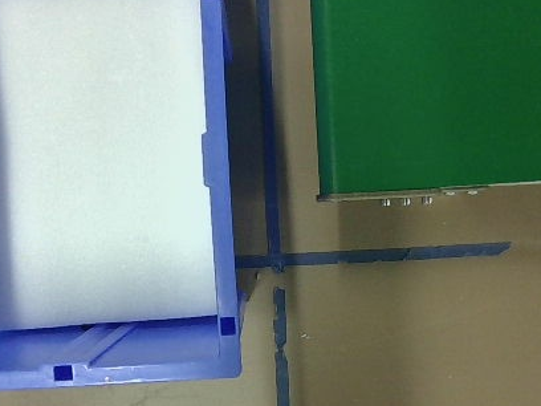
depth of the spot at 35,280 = 18 in
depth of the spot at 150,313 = 18 in
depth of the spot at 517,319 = 19 in
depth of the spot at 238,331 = 14 in
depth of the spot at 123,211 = 18 in
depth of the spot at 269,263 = 19 in
